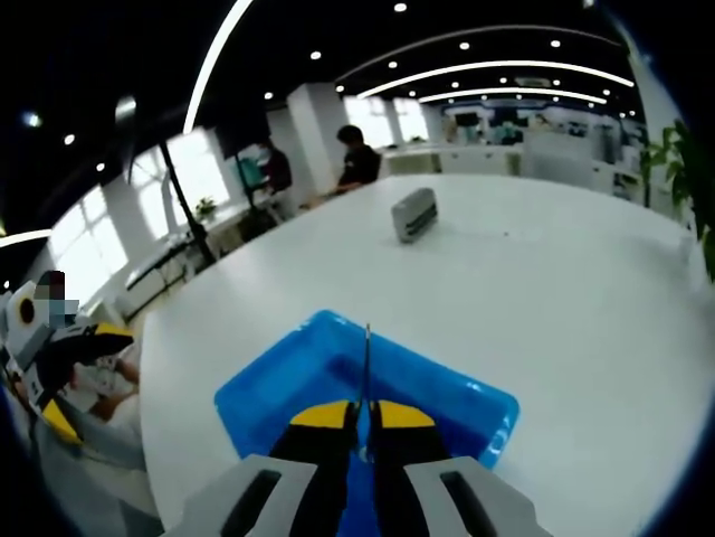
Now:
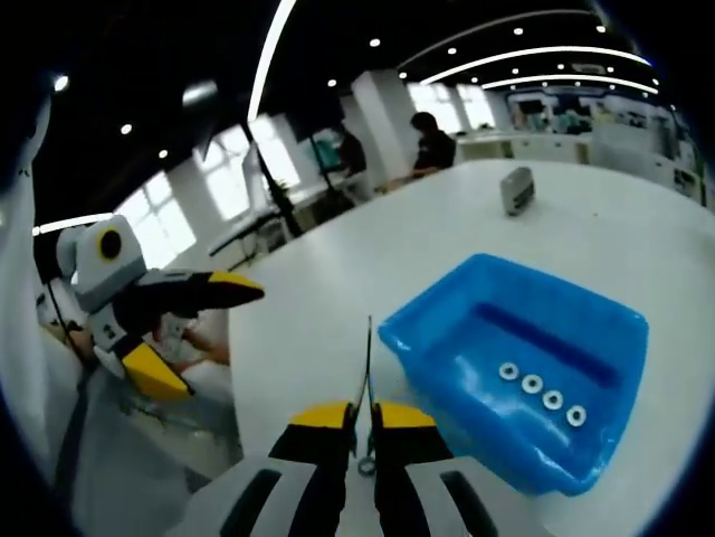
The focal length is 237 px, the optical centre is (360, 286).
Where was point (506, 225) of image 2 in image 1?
[397, 254]
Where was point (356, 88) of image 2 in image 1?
[291, 102]
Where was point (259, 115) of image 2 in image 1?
[195, 128]
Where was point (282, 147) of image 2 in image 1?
[213, 161]
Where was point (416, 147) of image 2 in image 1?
[342, 162]
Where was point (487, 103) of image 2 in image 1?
[423, 116]
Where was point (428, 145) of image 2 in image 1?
[354, 161]
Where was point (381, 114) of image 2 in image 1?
[312, 128]
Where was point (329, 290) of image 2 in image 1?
[216, 332]
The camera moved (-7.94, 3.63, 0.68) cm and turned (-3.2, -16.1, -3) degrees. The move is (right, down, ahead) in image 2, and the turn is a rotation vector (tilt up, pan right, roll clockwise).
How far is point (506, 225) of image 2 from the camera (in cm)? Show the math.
In image 1: (397, 254)
Lens distortion: too large to triangulate
Depth by eye ≈ 32.3 cm
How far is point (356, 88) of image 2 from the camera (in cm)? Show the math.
In image 1: (291, 102)
Lens distortion: too large to triangulate
Depth by eye ≈ 289.5 cm
